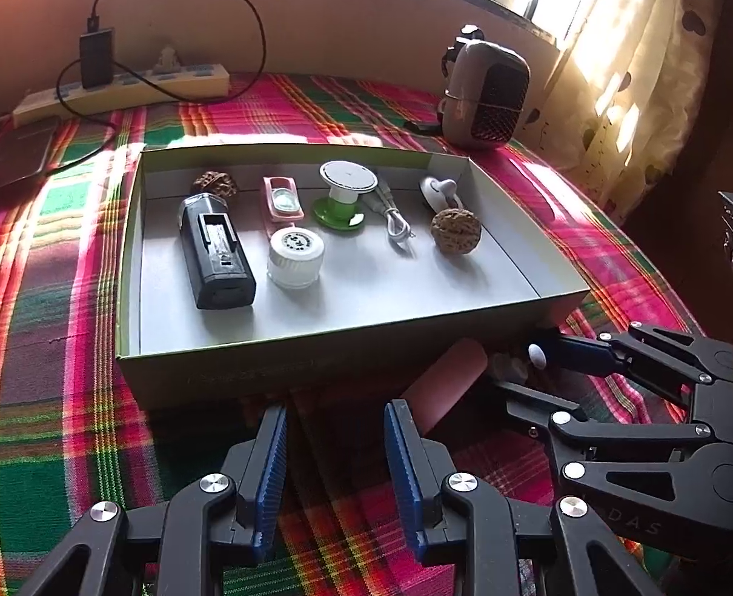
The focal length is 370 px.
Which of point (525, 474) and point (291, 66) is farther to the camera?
point (291, 66)

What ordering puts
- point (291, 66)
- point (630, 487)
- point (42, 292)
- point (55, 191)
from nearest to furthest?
point (630, 487)
point (42, 292)
point (55, 191)
point (291, 66)

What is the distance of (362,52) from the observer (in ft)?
1.64

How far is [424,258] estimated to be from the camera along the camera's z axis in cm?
22.9

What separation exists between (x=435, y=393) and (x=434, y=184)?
163 mm

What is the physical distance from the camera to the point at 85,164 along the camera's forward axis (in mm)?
217

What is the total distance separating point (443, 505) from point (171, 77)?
1.453 feet

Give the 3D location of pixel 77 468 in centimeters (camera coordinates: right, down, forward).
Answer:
(-10.5, 6.2, 9.6)

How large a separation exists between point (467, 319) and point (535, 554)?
0.339 feet

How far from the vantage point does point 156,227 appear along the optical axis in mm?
186

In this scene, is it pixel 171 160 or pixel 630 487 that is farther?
pixel 171 160

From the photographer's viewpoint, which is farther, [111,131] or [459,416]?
[111,131]

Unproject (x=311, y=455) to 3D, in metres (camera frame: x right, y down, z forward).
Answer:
(-0.020, 0.059, 0.130)

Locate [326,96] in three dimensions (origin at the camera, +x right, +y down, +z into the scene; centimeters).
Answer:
(-4.6, -25.9, 42.9)

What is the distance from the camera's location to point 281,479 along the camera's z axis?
0.09 metres

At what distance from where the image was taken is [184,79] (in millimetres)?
320

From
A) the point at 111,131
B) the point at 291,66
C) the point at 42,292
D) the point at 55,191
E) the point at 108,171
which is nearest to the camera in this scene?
the point at 42,292

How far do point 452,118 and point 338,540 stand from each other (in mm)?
405

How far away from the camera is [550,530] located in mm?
64

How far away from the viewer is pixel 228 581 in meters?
0.09

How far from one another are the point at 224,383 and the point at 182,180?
145 mm

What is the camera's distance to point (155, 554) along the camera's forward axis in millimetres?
58

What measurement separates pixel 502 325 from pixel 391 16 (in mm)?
538
